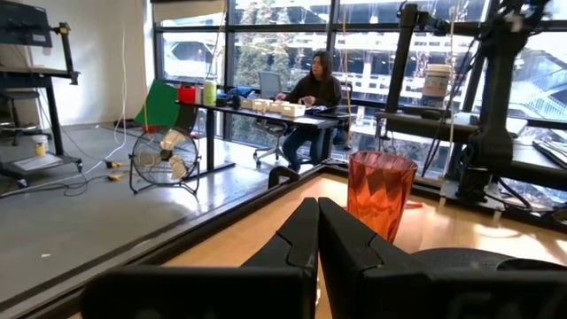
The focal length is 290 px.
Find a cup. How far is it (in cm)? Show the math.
Pixel: (381, 171)
Endpoints: (348, 183), (405, 202)
Apparent size = sqrt((405 - 348)^2 + (202 - 183)^2) = 60 px
True size ≈ 7.8 cm
Distance from the camera = focal length * true size / apparent size = 290 * 7.8 / 60 = 37.7 cm
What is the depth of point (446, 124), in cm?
100.5
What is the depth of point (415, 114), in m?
1.183
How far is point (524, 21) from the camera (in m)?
0.554
